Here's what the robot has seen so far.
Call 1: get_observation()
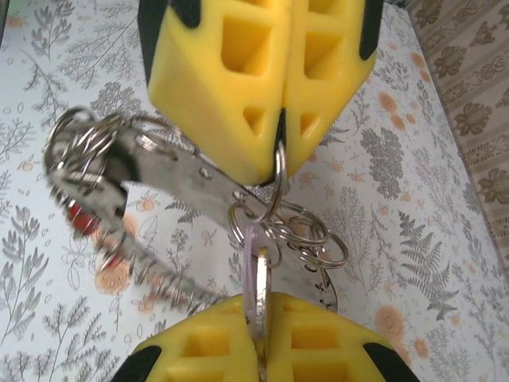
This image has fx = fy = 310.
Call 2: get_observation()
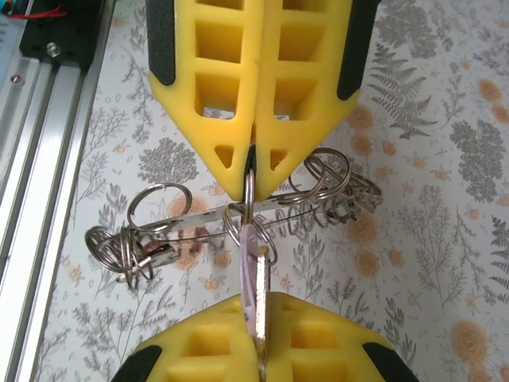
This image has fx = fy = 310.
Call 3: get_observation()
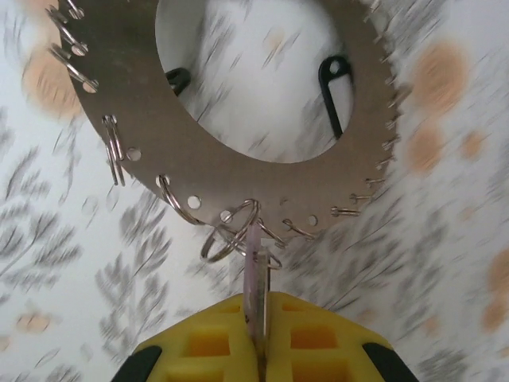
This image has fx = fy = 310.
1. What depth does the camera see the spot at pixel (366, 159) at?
Approximately 0.157 m.
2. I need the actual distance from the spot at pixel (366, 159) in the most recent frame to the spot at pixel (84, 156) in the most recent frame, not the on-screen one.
Approximately 0.136 m.
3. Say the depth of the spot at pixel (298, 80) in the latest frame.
Approximately 0.160 m.
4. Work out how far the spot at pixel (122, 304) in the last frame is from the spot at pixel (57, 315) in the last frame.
Approximately 0.032 m.
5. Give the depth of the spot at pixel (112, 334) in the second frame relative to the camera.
Approximately 0.278 m.
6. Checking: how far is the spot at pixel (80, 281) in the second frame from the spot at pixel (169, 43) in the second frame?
Approximately 0.285 m.
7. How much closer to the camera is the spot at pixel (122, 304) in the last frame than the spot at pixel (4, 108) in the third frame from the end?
0.132 m.
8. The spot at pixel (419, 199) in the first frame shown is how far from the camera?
Approximately 0.491 m.
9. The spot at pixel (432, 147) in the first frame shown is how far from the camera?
Approximately 0.554 m.
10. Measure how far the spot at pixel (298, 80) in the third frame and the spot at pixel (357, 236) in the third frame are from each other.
Approximately 0.103 m.
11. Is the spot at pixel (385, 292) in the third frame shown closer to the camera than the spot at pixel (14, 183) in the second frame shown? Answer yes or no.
Yes.
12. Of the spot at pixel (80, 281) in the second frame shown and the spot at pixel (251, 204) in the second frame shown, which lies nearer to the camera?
The spot at pixel (251, 204) in the second frame shown.
